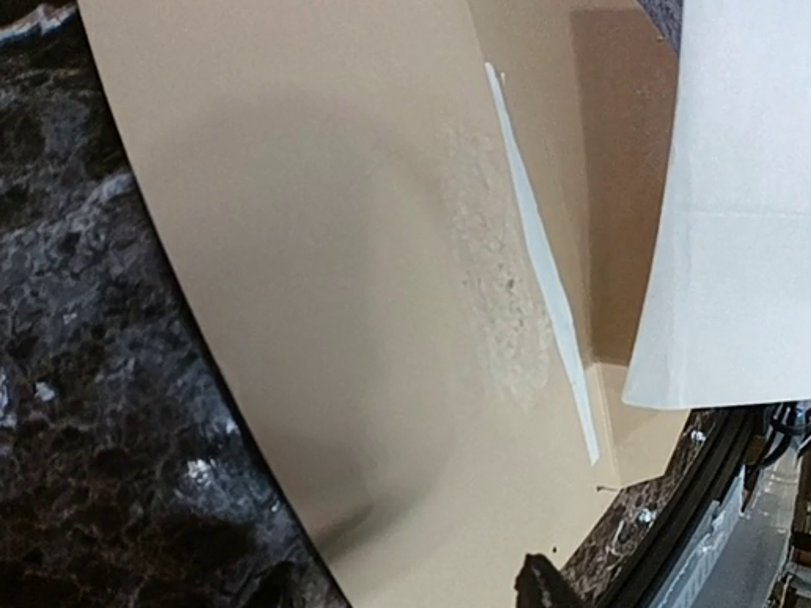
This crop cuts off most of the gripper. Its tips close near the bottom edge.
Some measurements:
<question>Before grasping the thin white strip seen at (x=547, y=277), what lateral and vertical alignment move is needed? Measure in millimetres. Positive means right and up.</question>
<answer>38, 33</answer>
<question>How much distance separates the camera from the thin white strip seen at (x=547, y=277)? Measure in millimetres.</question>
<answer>145</answer>
